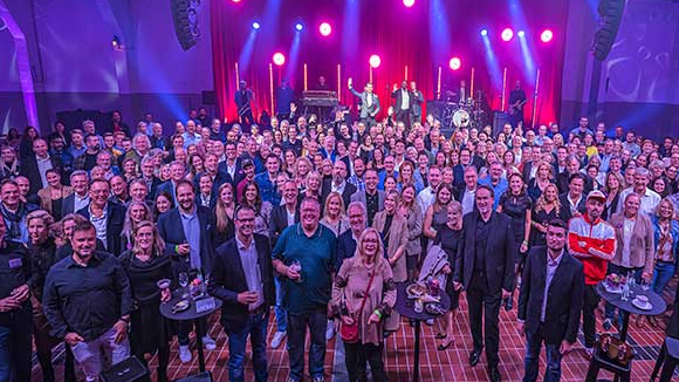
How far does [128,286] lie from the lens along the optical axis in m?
4.00

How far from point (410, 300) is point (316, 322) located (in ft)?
3.25

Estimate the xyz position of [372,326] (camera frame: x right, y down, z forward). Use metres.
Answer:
(0.33, 1.21, 3.87)

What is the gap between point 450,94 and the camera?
14288 millimetres

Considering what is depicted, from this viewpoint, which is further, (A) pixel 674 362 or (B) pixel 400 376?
(B) pixel 400 376

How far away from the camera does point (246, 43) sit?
597 inches

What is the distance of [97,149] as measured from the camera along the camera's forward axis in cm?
858

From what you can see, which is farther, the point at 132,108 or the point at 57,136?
the point at 132,108

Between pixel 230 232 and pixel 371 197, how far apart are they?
2.14 meters

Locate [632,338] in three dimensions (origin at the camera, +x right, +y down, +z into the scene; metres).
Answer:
(3.82, 1.90, 5.20)

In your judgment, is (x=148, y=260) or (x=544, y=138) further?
(x=544, y=138)

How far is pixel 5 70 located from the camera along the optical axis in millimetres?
16022

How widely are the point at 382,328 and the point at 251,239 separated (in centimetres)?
149

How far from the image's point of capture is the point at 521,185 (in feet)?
18.6

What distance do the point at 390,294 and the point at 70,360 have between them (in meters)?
3.59

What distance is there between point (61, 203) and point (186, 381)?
3.52 metres

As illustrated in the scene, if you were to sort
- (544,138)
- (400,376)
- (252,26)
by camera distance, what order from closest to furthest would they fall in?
(400,376)
(544,138)
(252,26)

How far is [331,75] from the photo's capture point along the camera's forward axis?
1558 centimetres

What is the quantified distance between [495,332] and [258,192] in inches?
123

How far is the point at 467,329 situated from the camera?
5607mm

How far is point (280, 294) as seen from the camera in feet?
18.6

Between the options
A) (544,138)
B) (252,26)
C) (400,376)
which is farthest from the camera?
(252,26)

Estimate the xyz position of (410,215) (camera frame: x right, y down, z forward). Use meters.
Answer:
(0.96, 0.30, 5.46)
